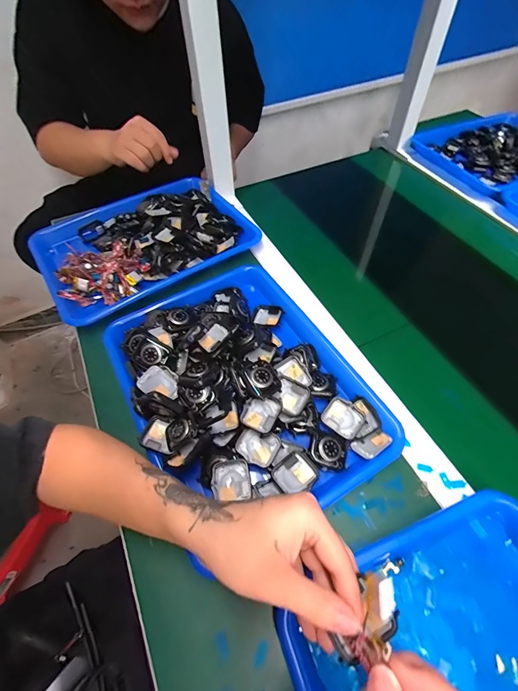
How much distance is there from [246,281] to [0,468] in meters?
0.359

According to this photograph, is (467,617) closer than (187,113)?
Yes

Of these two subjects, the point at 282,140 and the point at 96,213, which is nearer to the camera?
the point at 96,213

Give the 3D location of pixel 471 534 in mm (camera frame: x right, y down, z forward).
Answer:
(204, 181, 308)

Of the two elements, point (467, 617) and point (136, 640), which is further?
point (136, 640)

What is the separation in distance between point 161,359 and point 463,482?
362mm

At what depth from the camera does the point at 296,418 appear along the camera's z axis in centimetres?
35.4

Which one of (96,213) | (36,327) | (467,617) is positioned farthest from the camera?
(36,327)

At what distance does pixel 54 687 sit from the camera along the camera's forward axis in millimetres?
304

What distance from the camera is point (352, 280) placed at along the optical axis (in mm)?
847

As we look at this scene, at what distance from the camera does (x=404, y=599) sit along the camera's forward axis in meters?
0.285

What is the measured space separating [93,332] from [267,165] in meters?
1.000

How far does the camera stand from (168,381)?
37.6 cm

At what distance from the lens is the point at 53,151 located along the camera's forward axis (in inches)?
28.58

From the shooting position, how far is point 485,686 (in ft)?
0.820

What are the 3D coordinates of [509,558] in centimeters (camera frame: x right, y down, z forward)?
(23.2, 19.7, 29.7)

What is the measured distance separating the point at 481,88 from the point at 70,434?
212.8 cm

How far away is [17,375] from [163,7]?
1203 millimetres

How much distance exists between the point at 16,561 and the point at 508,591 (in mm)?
1129

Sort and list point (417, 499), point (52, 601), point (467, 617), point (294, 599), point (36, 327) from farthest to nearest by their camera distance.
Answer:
point (36, 327) → point (52, 601) → point (417, 499) → point (467, 617) → point (294, 599)

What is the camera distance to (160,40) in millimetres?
656

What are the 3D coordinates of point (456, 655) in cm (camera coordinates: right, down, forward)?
(16.0, 25.1, 26.0)

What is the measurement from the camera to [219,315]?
0.427 m
